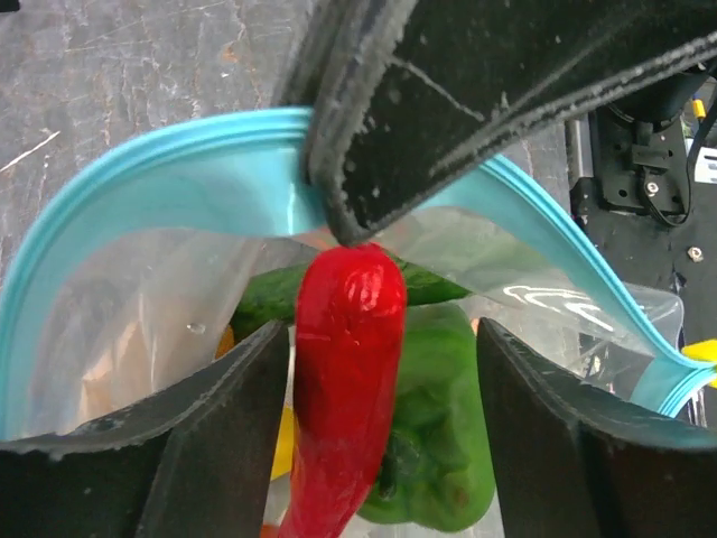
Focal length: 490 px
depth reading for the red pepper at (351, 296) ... 0.12 m
